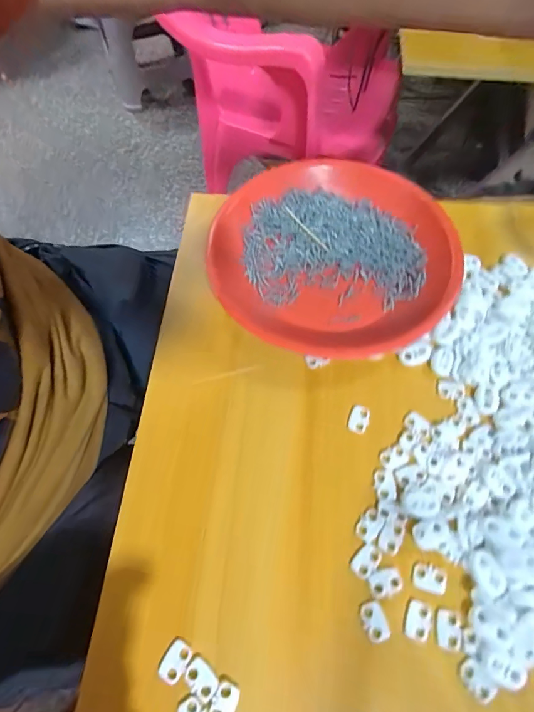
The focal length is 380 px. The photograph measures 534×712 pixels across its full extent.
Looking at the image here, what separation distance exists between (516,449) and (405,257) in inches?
6.44

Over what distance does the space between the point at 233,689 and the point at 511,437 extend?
0.724 ft

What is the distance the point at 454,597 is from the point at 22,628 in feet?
1.03

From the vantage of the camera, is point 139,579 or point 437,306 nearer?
point 139,579

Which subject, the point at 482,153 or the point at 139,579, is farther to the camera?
the point at 482,153

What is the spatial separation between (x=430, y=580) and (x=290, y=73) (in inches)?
26.45

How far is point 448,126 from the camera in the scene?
1.14m

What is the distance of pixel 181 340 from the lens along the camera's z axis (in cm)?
29.2

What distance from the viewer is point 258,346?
0.28 meters

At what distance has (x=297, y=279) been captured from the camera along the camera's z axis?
0.32 metres

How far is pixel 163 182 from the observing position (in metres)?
1.14

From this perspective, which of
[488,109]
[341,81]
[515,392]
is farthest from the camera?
[488,109]

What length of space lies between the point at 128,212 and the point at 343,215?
101.1 centimetres

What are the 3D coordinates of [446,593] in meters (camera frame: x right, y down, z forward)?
(0.103, 0.136, 0.219)

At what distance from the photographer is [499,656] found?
199mm

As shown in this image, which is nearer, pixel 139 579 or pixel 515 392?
pixel 139 579

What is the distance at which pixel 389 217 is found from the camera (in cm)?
33.5

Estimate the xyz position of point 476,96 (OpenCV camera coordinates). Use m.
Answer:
(0.555, -0.689, 1.016)

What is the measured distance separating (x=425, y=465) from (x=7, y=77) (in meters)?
1.96

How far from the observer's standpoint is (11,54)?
1.40 m

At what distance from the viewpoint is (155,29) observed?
4.597 ft

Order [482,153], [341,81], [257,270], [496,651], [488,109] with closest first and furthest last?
[496,651] < [257,270] < [341,81] < [488,109] < [482,153]

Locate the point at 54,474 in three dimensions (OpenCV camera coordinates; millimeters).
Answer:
(-142, 80, 256)
